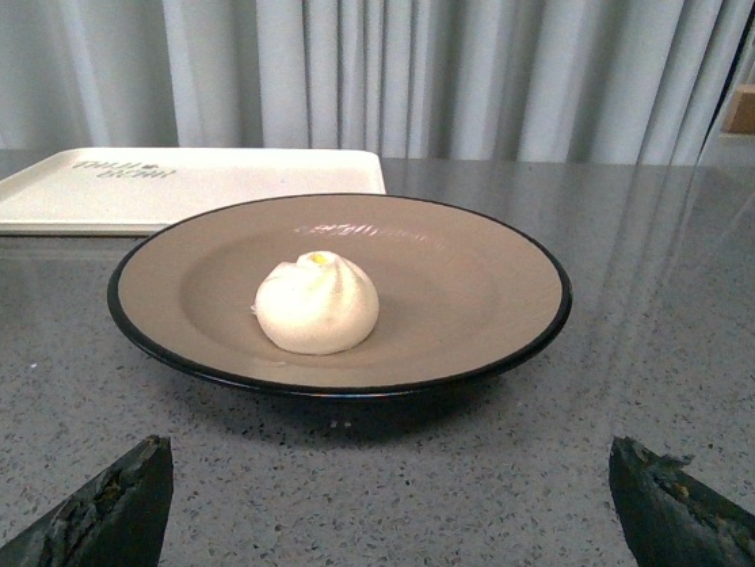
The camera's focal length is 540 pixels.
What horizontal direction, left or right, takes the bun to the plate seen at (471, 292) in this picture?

Right

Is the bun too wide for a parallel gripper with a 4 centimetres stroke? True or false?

True

